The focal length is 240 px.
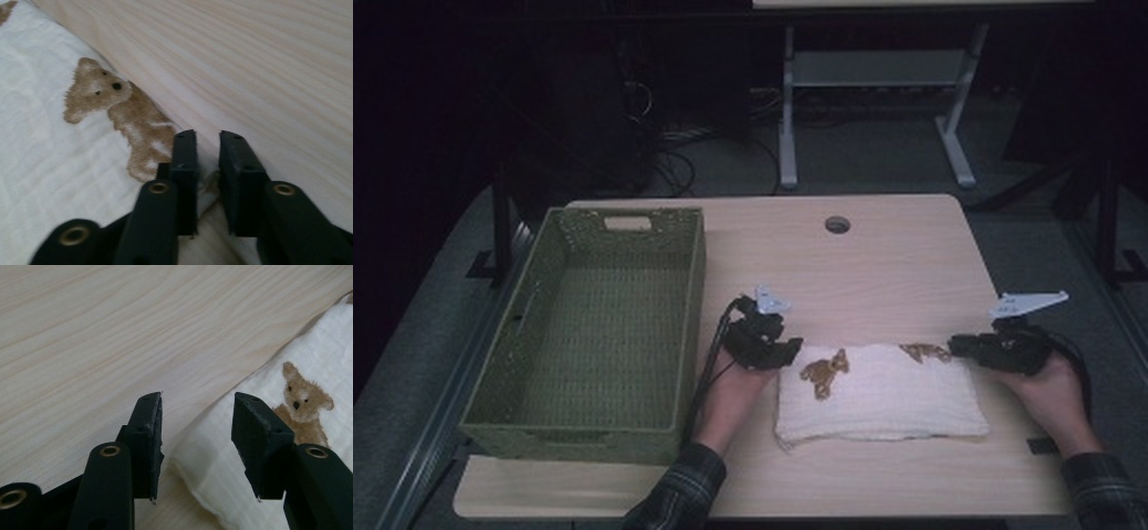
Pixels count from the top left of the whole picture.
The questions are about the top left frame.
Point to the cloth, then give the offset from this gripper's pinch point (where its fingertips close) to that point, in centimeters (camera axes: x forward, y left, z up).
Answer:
(16, 138), offset (2.2, 10.0, 0.3)

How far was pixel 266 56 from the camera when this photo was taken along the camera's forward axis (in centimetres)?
14.3

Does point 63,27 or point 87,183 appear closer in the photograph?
point 87,183

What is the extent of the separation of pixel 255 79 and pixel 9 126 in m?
0.143

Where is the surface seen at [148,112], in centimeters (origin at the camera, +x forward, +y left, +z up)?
(13.0, 1.5, 1.1)

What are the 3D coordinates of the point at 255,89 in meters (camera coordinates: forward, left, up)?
(0.133, -0.044, 0.024)

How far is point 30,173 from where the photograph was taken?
0.404 feet

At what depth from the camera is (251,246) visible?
97 mm

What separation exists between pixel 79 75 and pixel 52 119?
3.2 cm

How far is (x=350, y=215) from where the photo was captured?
0.099m

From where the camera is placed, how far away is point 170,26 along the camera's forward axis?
0.536 feet

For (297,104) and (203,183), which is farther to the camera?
(297,104)

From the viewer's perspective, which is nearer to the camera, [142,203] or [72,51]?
[142,203]

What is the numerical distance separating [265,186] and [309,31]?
0.128m

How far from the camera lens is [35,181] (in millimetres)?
121

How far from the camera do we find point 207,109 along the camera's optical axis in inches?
5.13

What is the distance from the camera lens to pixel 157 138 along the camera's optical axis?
0.366ft
